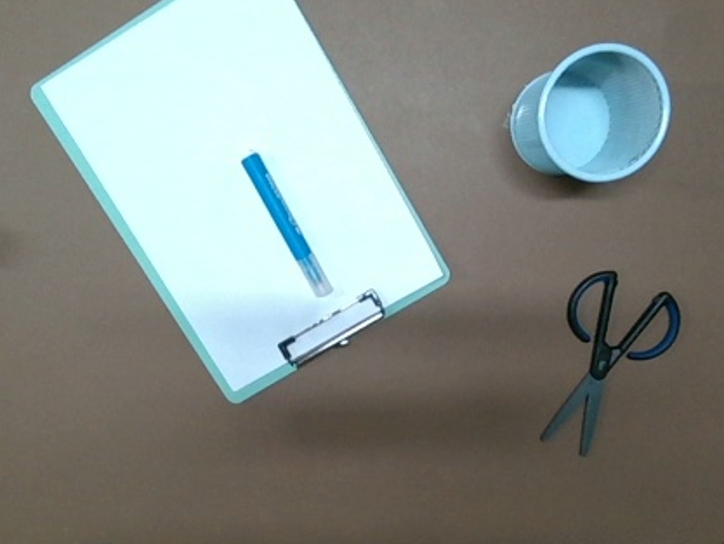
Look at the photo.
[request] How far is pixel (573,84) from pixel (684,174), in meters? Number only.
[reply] 0.122
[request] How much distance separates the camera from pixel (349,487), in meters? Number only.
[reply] 0.593
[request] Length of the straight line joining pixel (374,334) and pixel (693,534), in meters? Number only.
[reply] 0.348
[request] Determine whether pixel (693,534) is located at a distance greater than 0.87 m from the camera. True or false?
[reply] False.
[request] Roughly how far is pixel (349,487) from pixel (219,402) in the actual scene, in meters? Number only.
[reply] 0.139
